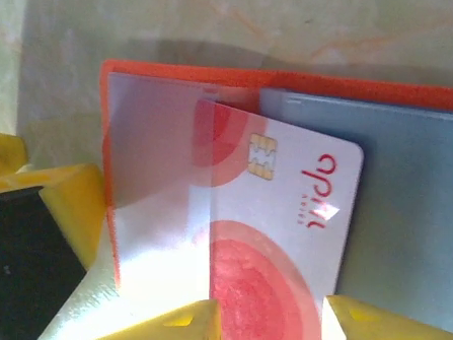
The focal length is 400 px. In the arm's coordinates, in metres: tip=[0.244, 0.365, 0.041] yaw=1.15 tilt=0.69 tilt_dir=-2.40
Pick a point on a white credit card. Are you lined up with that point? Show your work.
White credit card: at (277, 244)
Going straight down, the gripper lands at: (317, 281)
Offset right in the picture ≈ -0.013 m
Offset up in the picture ≈ 0.009 m
Picture right, in the arm's axes = (cos(yaw), sin(yaw)) = (cos(1.15), sin(1.15)) = (0.408, 0.913)
Picture up, in the arm's axes = (-sin(yaw), cos(yaw)) = (-0.913, 0.408)
Move = offset right × picture right + offset up × picture up = -0.013 × (0.408, 0.913) + 0.009 × (-0.913, 0.408) = (-0.014, -0.008) m
Target = tip + move = (0.244, 0.365) + (-0.014, -0.008) = (0.230, 0.357) m
Distance to move = √((-0.014)² + (-0.008)²) = 0.016 m
Lined up (within 0.02 m)? 0.016 < 0.02, so yes
